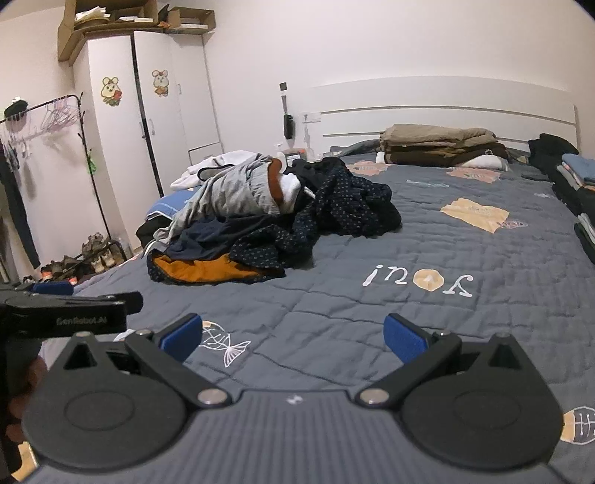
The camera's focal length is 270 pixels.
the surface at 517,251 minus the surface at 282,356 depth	10.4 centimeters
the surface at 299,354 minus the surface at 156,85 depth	-138.5 centimeters
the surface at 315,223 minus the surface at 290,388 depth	34.9 centimeters
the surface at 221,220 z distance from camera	75.2 centimeters
